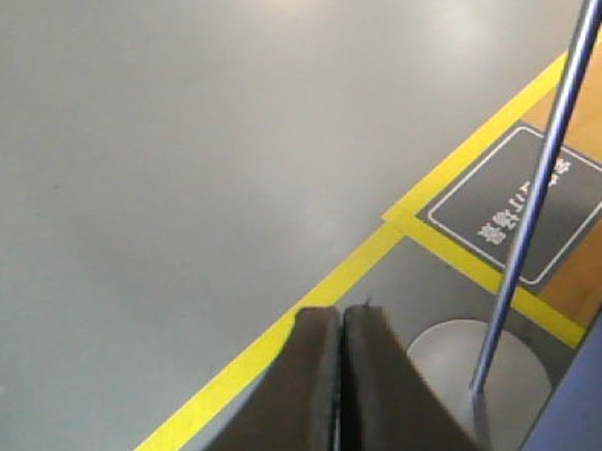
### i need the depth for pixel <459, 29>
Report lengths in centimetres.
It's about 204 cm away.

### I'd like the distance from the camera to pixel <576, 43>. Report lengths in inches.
About 30 in from the camera.

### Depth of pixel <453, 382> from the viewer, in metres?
Pixel <453, 382> sits about 1.31 m away.

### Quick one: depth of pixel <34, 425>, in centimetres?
129 cm from the camera.

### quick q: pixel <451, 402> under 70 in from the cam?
Yes.

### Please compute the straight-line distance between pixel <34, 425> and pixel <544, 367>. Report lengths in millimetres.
Around 877 mm, point to point.

